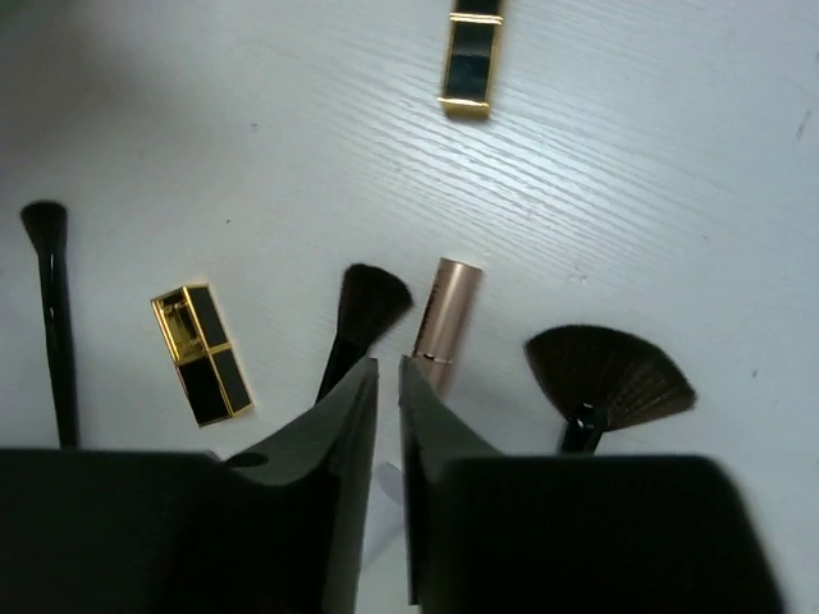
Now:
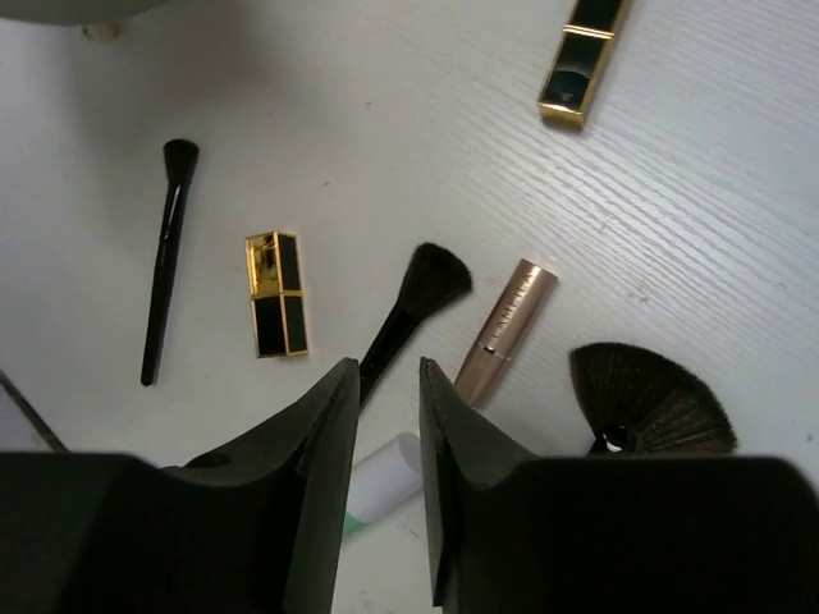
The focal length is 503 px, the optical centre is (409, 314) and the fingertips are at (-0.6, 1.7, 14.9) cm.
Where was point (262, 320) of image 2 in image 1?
[193, 386]
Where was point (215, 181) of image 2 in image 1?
[93, 239]
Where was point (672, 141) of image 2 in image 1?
[577, 115]
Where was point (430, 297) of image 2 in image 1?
[373, 320]
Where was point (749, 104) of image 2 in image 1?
[641, 68]
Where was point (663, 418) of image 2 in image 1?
[626, 389]
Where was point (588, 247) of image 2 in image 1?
[519, 236]
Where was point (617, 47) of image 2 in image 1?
[505, 29]
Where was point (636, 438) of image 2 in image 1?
[606, 413]
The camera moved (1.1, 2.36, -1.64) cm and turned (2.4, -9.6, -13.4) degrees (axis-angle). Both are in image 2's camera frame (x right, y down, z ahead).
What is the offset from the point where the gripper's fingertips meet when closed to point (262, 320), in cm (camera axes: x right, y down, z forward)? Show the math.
In image 1: (193, 386)
Lens distortion: small
Without the rotation = (193, 386) rotated by (-2.4, 9.6, 13.4) degrees = (273, 363)
Disparity in y = 363 - 320 = 43 px
Pixels from centre = 363 - 314 = 49 px
Depth = (focal length × move down - pixels from centre × move ahead) / disparity = (503 × 2.36 - 49 × (-1.64)) / 43 = (1187.08 - (-80.36)) / 43 = 1267.44 / 43 = 29.5 cm
Right of the camera = (x - centre x) × depth / focal length = (262 - 409) × 29.5 / 503 = -8.6 cm
Down from the camera = (y - centre y) × depth / focal length = (320 - 314) × 29.5 / 503 = 0.4 cm
From the fingertips = (right, down, depth) - fingertips = (-8.6, 0.4, 29.5) - (-0.6, 1.7, 14.9) = (-8.0, -1.3, 14.6) cm
Between the fingers? no
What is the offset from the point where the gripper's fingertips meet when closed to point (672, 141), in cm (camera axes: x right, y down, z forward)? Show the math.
In image 1: (577, 115)
Lens distortion: small
Without the rotation = (577, 115) rotated by (-2.4, 9.6, 13.4) degrees = (717, 181)
Disparity in x = 717 - 672 = 45 px
Pixels from centre = 717 - 409 = 308 px
Depth = (focal length × move right - pixels from centre × move ahead) / disparity = (503 × 1.1 - 308 × (-1.64)) / 45 = (553.3 - (-505.12)) / 45 = 1058.42 / 45 = 23.5 cm
Right of the camera ≈ 12.4 cm
Down from the camera ≈ -8.2 cm
From the fingertips = (right, down, depth) - fingertips = (12.4, -8.2, 23.5) - (-0.6, 1.7, 14.9) = (13.0, -9.9, 8.6) cm
Between the fingers? no
